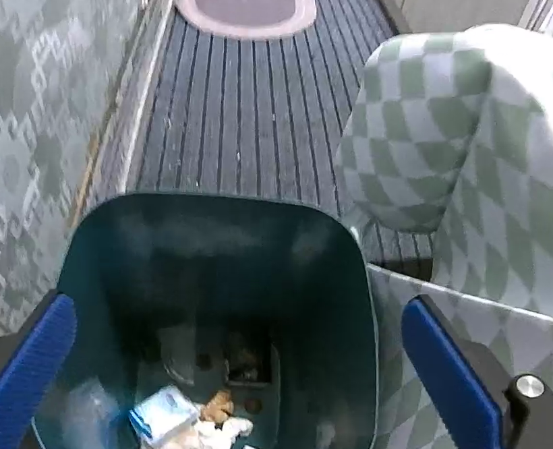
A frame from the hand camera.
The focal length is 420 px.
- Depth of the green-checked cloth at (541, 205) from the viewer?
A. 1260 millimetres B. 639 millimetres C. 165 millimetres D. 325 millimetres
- C
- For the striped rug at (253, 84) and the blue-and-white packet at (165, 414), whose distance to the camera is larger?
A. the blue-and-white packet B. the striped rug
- B
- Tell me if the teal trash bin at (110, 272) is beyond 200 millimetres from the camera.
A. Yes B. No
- A
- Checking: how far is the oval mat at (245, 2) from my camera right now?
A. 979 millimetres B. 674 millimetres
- A
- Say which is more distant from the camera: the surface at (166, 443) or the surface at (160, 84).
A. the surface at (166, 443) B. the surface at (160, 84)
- B
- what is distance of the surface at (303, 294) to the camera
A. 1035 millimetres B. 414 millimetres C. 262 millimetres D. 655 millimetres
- B
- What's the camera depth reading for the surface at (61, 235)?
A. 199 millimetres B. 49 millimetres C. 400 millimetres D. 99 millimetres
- C
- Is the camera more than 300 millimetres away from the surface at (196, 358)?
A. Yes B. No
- A
